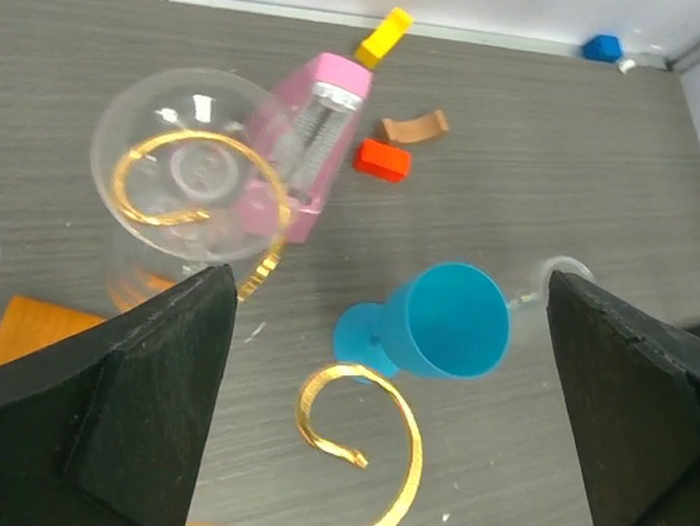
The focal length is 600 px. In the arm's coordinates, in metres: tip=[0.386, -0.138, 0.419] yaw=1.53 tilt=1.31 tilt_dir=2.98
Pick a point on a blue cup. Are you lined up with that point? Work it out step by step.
Blue cup: pixel (435, 332)
Spot straight below the gripper: (182, 410)
Error right in the picture ≈ 0.182 m
Error up in the picture ≈ 0.061 m
Picture right, in the arm's axes = (cos(yaw), sin(yaw)) = (cos(1.53), sin(1.53)) = (0.041, 0.999)
Picture up, in the arm's axes = (-sin(yaw), cos(yaw)) = (-0.999, 0.041)
Move = error right × picture right + error up × picture up = 0.182 × (0.041, 0.999) + 0.061 × (-0.999, 0.041) = (-0.053, 0.184) m
Target = tip + move = (0.386, -0.138) + (-0.053, 0.184) = (0.333, 0.046) m
Distance to move = √((-0.053)² + 0.184²) = 0.191 m
Lined up (within 0.02 m)? 0.191 ≥ 0.02, so no
